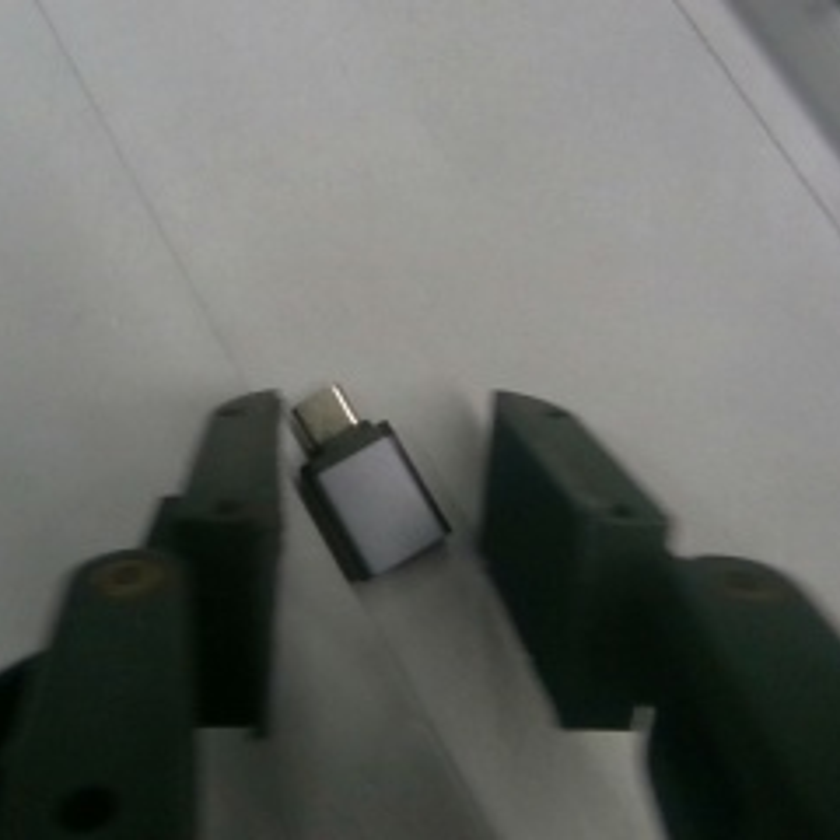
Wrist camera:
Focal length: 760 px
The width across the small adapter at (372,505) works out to 1.5 centimeters.
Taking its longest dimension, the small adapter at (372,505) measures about 2.8 centimeters.
